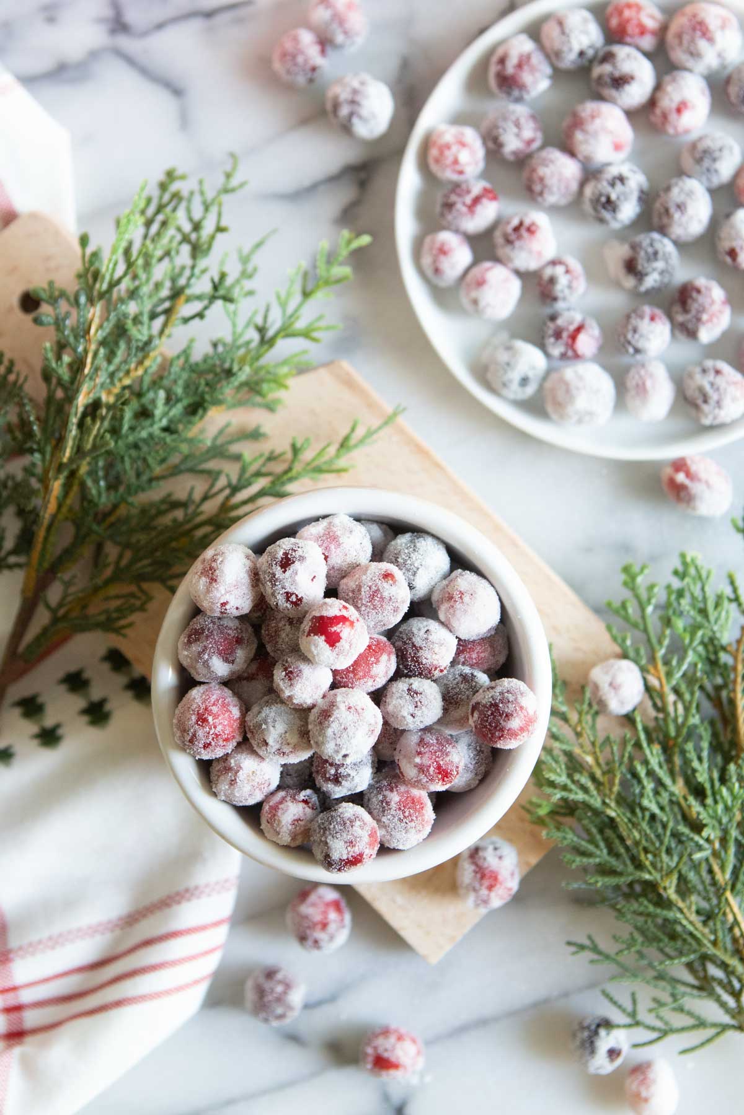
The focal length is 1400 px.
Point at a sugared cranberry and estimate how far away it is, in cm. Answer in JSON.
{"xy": [209, 720], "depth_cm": 34.7}
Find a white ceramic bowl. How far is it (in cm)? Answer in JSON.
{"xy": [456, 808], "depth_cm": 36.7}
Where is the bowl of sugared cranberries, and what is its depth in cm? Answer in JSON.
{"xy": [350, 685], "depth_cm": 34.7}
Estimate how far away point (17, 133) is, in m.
0.476
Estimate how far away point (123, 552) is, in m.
0.434
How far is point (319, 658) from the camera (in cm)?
33.4
